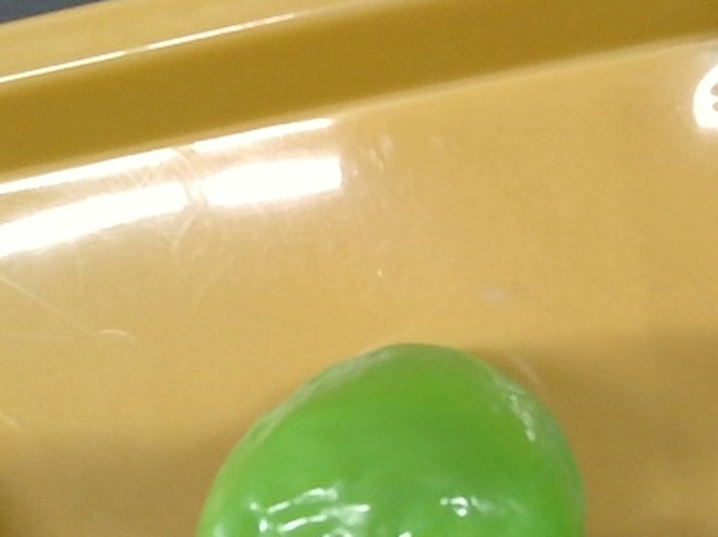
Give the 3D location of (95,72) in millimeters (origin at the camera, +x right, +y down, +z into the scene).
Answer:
(-56, -42, 163)

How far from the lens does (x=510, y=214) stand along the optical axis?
17.2 centimetres

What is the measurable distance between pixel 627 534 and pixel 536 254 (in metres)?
0.073

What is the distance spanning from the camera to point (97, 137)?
18.6 cm

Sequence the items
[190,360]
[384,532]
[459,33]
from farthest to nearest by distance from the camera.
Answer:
1. [190,360]
2. [459,33]
3. [384,532]

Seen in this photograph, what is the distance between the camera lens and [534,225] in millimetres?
170

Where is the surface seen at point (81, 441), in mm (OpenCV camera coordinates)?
(-73, 46, 193)

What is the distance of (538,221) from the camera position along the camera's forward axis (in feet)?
0.558

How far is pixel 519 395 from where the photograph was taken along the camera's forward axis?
0.151 meters

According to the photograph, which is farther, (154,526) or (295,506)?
(154,526)

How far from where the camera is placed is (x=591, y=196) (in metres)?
0.168

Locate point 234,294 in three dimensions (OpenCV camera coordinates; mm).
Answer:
(-31, 7, 185)

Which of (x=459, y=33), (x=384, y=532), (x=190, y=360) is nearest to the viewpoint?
(x=384, y=532)

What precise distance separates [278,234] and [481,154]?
5.4 centimetres

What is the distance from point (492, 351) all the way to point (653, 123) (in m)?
0.067

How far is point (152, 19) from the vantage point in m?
0.158

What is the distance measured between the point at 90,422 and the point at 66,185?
0.204 ft

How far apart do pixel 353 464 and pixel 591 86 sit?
0.354 ft

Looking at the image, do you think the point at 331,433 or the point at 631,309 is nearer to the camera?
the point at 331,433

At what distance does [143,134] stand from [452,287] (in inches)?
3.38

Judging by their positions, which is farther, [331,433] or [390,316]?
[390,316]

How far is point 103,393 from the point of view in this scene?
0.192 m

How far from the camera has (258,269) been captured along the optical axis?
0.184 metres
